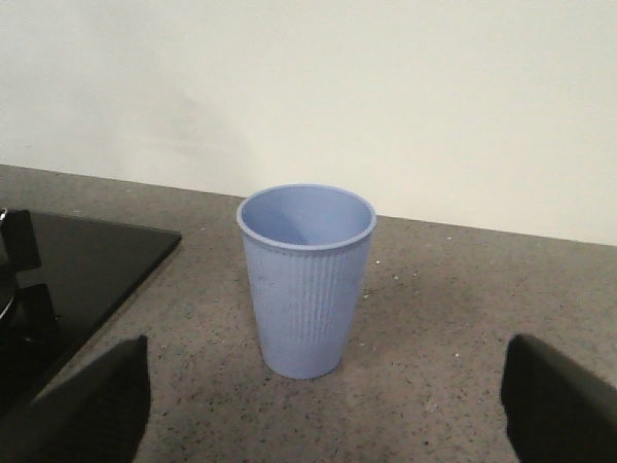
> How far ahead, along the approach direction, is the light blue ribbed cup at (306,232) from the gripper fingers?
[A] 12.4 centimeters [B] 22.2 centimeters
B
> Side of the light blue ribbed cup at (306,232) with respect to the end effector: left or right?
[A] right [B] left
B
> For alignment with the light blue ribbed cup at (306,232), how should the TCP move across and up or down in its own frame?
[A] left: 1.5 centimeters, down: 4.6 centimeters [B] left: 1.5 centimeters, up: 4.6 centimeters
A
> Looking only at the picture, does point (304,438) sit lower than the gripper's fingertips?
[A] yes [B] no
A
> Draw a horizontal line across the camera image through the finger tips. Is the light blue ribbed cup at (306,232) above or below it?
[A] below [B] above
B
